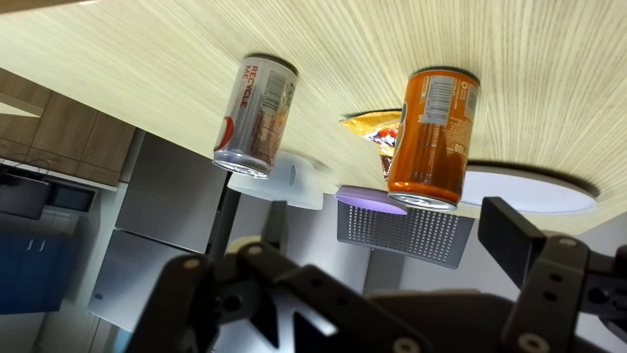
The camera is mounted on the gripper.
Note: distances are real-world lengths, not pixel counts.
The distance of point (29, 66) from point (215, 209) is about 1501 millimetres.
Along the camera's viewing axis, point (50, 22) is 342 millimetres out.
Looking through the camera, point (522, 127) is about 313 millimetres away.
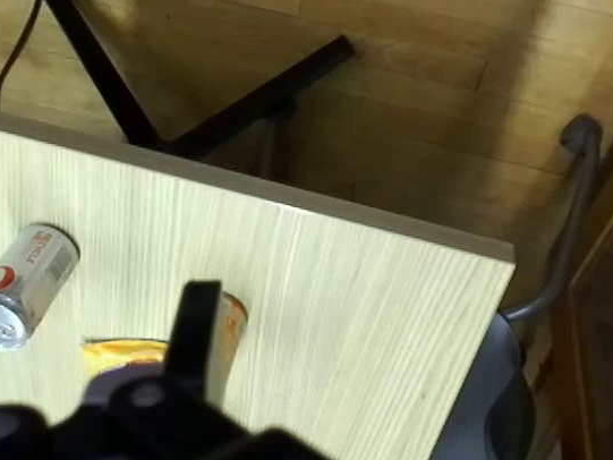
The distance of point (0, 199) from point (569, 71) is about 852 millimetres.
Along the camera's viewing axis, point (569, 71) is 1219 millimetres out.
Looking through the camera, point (496, 274) is about 658 millimetres away.
